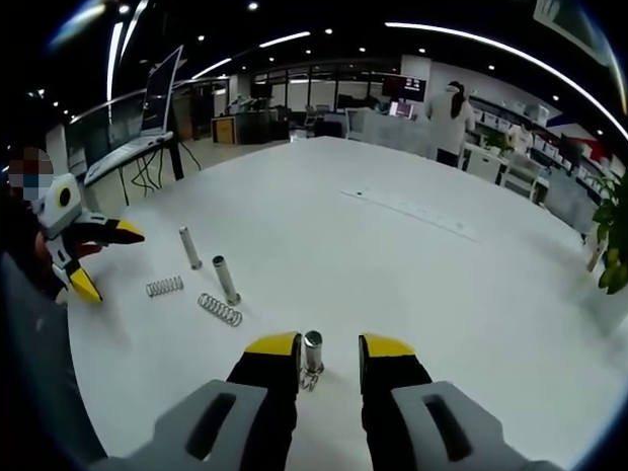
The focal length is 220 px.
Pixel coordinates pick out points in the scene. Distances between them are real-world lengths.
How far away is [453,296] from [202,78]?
701.5 centimetres

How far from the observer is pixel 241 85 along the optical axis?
509.9 centimetres

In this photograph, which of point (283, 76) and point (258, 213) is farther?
point (283, 76)

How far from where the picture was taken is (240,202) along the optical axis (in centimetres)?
40.4

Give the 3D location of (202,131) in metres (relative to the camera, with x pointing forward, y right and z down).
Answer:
(5.021, -3.227, -2.990)

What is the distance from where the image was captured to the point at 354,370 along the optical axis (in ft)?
0.505

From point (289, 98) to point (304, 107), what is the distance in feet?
1.909

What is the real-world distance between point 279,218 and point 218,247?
114 millimetres

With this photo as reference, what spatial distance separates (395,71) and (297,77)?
2.763m

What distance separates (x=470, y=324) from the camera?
179 mm

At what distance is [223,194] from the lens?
0.434m

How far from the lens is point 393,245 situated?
297mm

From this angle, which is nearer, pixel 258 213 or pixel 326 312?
pixel 326 312

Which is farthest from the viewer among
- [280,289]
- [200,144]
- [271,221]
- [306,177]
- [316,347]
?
[200,144]

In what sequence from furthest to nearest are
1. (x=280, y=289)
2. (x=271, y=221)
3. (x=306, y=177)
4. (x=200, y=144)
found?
(x=200, y=144) > (x=306, y=177) > (x=271, y=221) > (x=280, y=289)

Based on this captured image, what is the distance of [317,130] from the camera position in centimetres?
419.4

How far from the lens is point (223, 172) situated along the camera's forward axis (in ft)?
1.846

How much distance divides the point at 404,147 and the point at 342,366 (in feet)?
3.932

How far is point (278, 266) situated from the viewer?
258 mm

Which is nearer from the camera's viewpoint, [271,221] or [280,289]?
[280,289]

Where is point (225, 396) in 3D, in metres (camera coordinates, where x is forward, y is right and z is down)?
(0.050, -0.029, 0.051)

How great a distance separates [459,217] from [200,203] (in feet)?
1.809

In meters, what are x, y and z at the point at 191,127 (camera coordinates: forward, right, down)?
(4.784, -3.471, -3.064)
